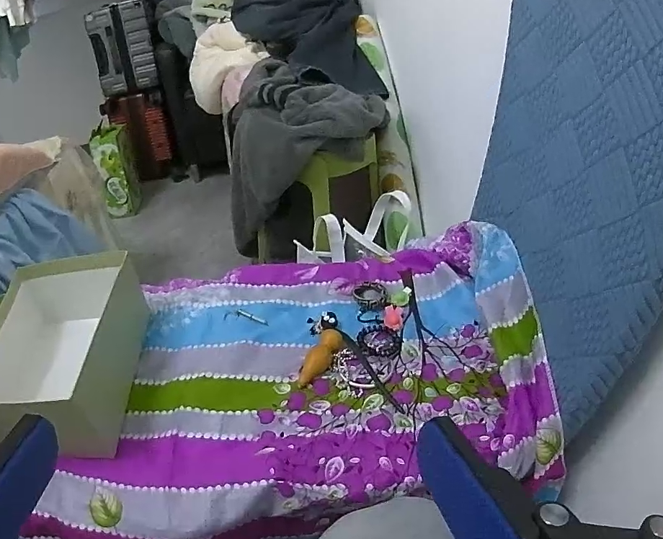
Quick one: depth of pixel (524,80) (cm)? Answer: Roughly 47.5 centimetres.
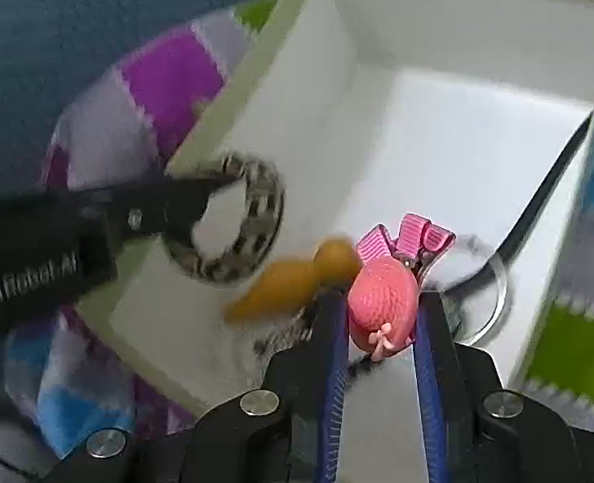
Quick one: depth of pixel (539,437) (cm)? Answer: Roughly 7.0 centimetres.
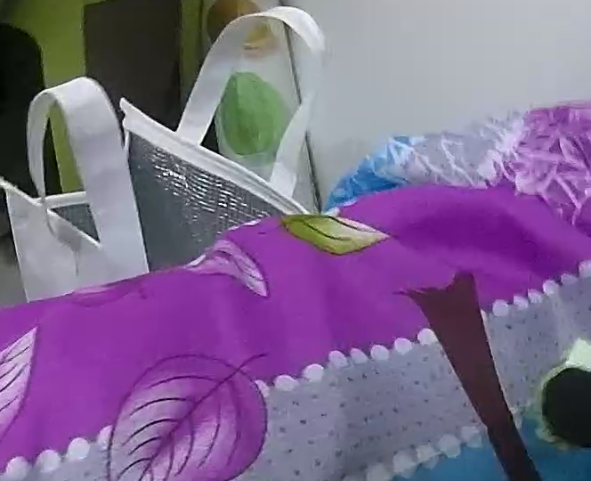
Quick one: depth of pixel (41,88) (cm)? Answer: Roughly 52.9 centimetres.
